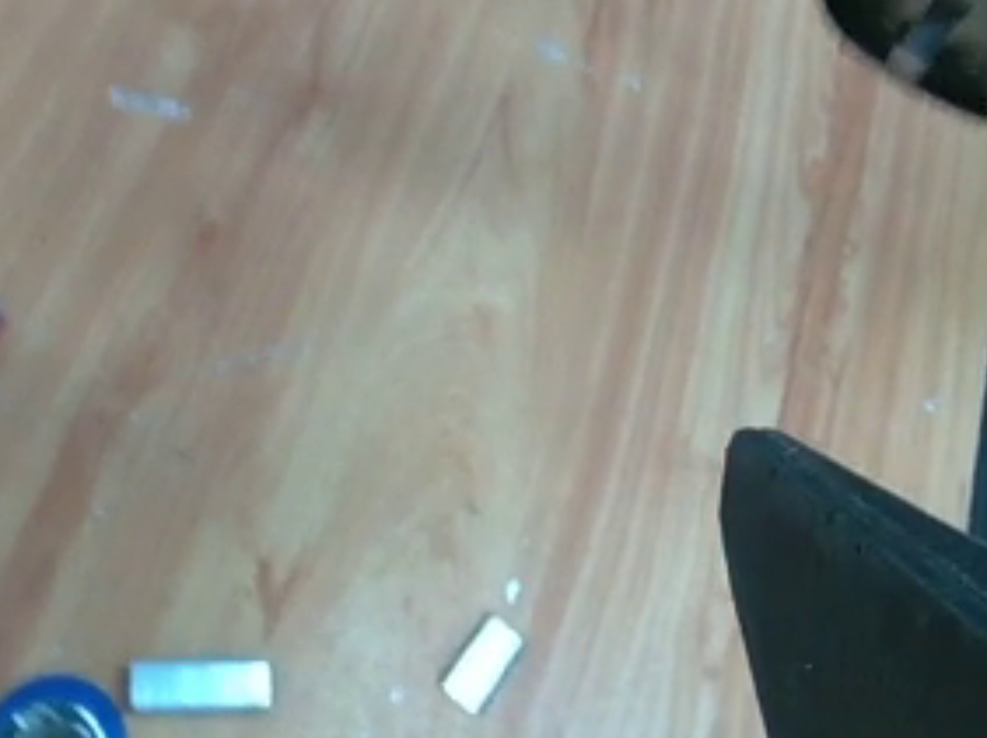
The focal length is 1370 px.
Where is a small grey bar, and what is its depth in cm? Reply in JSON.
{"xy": [218, 683], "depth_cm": 36.3}
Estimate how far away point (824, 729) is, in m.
0.120
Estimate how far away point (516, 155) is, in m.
0.460
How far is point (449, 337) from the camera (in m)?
0.426
